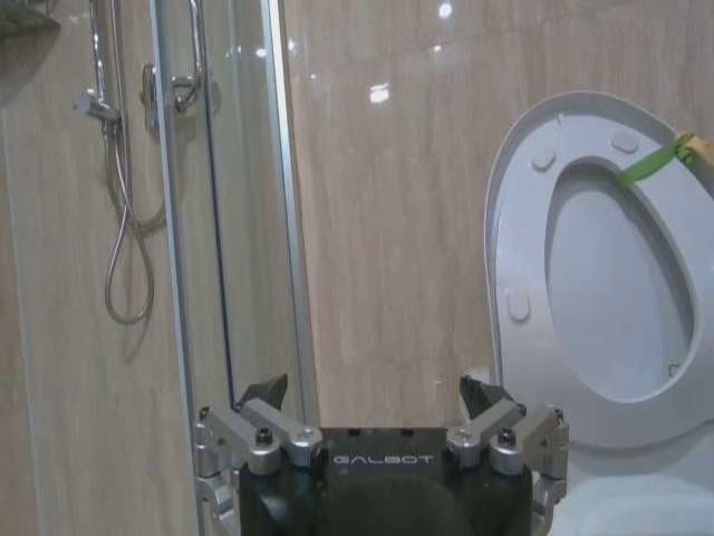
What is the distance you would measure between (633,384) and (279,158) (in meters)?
0.830

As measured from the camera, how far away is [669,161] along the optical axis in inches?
22.56

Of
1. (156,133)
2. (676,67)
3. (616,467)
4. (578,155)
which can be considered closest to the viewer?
(616,467)

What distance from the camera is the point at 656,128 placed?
0.609 meters

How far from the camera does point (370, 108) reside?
3.156 feet

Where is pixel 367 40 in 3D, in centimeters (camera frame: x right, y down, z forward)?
(2.5, -46.4, 96.3)

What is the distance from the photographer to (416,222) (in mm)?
934

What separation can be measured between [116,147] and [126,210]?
0.133 meters

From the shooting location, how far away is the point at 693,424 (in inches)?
18.81

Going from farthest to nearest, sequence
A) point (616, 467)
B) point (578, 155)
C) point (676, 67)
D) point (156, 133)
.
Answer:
1. point (156, 133)
2. point (676, 67)
3. point (578, 155)
4. point (616, 467)

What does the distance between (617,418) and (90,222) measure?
1.306 m

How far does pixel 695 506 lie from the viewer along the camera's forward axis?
47.3 cm

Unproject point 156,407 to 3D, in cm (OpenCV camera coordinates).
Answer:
(-56.2, 27.9, 101.5)

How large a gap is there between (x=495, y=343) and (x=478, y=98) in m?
0.558

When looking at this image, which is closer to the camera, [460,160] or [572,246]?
[572,246]

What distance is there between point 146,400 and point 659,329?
1183mm

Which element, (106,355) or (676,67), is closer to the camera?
(676,67)

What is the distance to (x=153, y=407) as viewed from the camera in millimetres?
1017

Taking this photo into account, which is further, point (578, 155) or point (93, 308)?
point (93, 308)

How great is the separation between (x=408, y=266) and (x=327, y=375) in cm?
30.0

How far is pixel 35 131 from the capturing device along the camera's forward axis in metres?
1.112

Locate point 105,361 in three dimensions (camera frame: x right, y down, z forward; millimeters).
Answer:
(-728, 189, 1047)

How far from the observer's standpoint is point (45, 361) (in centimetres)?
108.1
